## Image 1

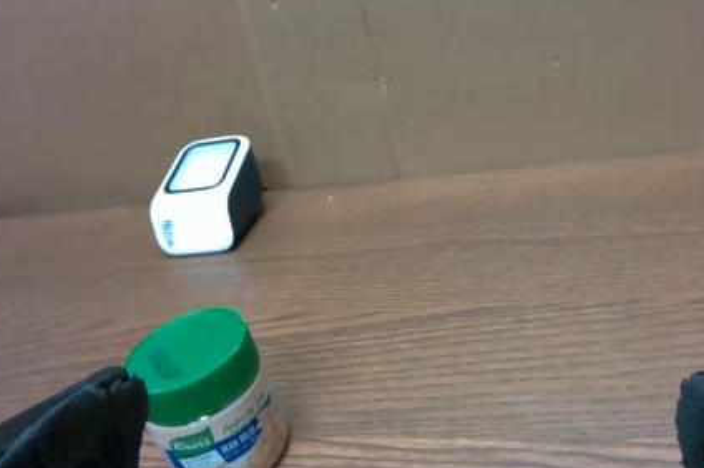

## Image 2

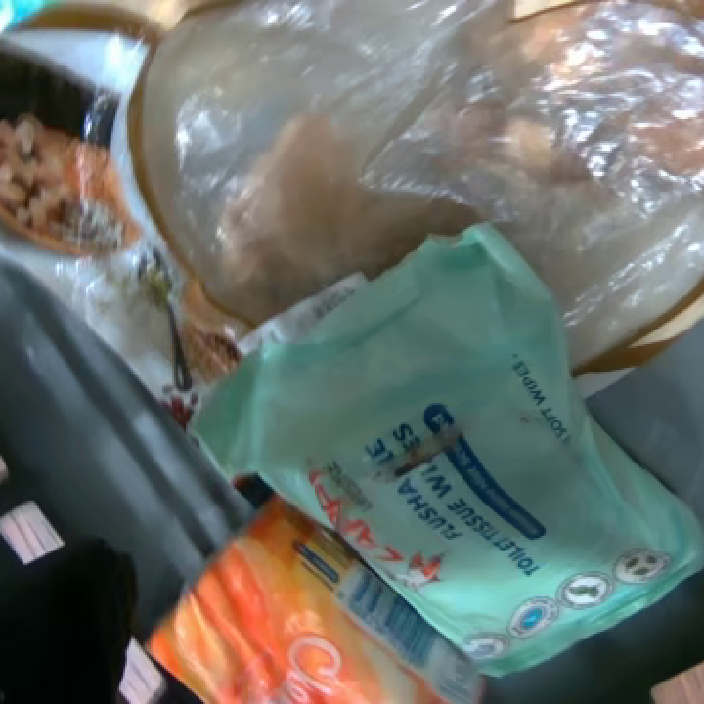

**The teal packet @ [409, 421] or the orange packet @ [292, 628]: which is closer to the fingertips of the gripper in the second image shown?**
the teal packet

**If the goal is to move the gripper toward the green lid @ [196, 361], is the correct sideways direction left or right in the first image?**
left

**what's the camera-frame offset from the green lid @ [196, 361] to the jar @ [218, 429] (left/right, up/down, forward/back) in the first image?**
right by 1.2 cm, down by 3.4 cm and back by 0.3 cm

